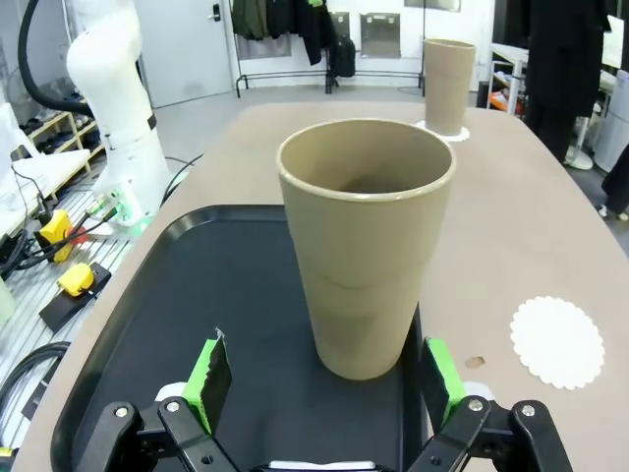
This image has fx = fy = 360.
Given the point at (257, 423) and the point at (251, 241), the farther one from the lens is the point at (251, 241).
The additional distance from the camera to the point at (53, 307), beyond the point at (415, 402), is 26.9cm.
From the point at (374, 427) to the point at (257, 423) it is 7.8cm.
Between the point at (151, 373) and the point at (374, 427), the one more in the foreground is the point at (374, 427).
